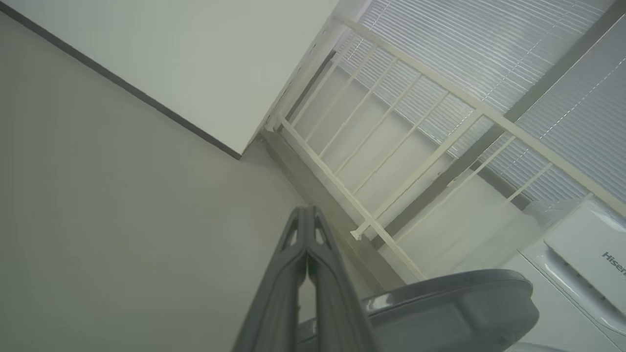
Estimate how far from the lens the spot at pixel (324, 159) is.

roughly 4.9ft

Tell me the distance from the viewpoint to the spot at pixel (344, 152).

roughly 4.7ft

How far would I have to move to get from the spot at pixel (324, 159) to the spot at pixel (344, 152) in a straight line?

roughly 0.5ft

